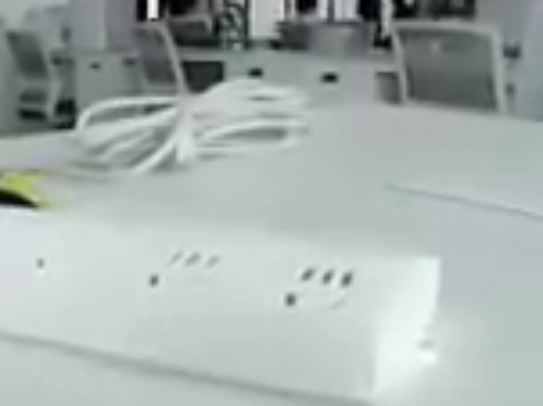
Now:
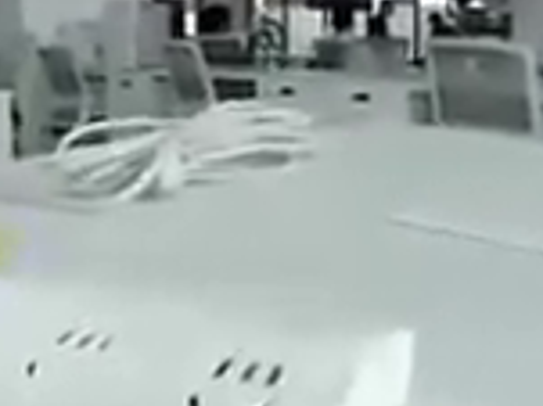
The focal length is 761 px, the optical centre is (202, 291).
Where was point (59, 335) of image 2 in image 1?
[173, 256]
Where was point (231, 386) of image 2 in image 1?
[315, 287]
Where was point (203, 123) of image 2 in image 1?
[208, 101]
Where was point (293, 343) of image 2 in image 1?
[364, 264]
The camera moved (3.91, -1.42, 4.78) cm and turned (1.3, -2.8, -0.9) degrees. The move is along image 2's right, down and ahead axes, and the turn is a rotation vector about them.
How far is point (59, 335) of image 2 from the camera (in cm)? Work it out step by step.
Match in image 1: (173, 256)
Lens distortion: small
Without the rotation = (173, 256) rotated by (-1.3, 2.8, 0.9) degrees = (211, 273)
Parallax in x = 211 - 59 = 152 px
Pixels from centre = 211 - 202 = 9 px
Depth = (focal length * move right - pixels from centre * move ahead) / parallax = (761 * 3.91 - 9 * 4.78) / 152 = (2975.51 - 43.02) / 152 = 2932.49 / 152 = 19.3 cm
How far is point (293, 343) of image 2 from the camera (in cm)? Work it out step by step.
Match in image 1: (364, 264)
Lens distortion: small
Without the rotation = (364, 264) rotated by (-1.3, 2.8, 0.9) degrees = (403, 284)
Parallax in x = 403 - 293 = 110 px
Pixels from centre = 403 - 202 = 201 px
Depth = (focal length * move right - pixels from centre * move ahead) / parallax = (761 * 3.91 - 201 * 4.78) / 110 = (2975.51 - 960.78) / 110 = 2014.73 / 110 = 18.3 cm
